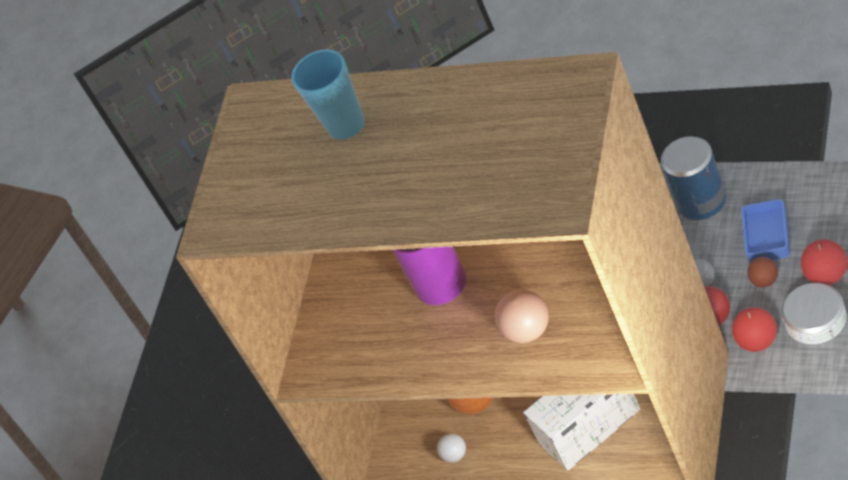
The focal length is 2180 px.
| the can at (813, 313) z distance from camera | 3.0 metres |
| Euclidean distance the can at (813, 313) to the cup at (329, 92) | 0.8 metres |
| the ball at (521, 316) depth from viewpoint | 2.7 metres |
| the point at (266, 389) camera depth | 2.8 metres |
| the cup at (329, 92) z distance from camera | 2.5 metres |
